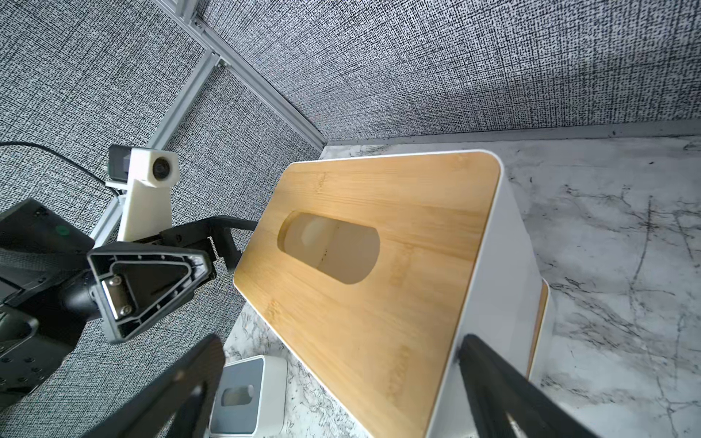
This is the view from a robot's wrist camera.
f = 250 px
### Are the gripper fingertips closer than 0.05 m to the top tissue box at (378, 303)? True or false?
true

